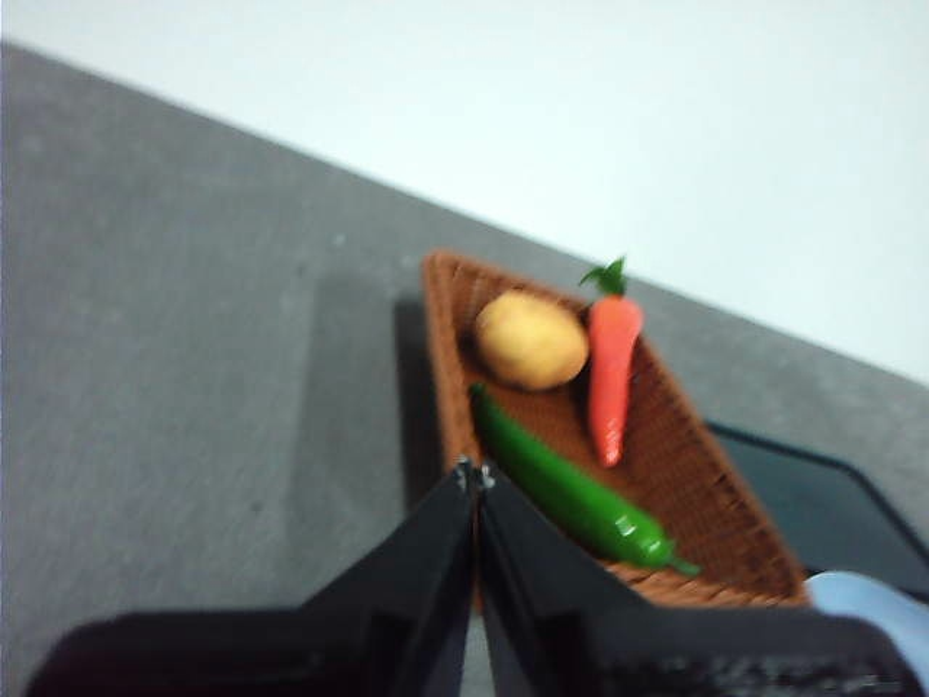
Q1. Rotating the image by a full turn, which half holds the carrot, left or right?
A1. right

Q2. Should a planner that only sees the right half of the picture be able to grasp the carrot?
A2. yes

Q3. A caption banner slides in from one edge of the photo. From which edge, bottom or top, must it come to cover the pepper near (617,530) before the potato?
A3. bottom

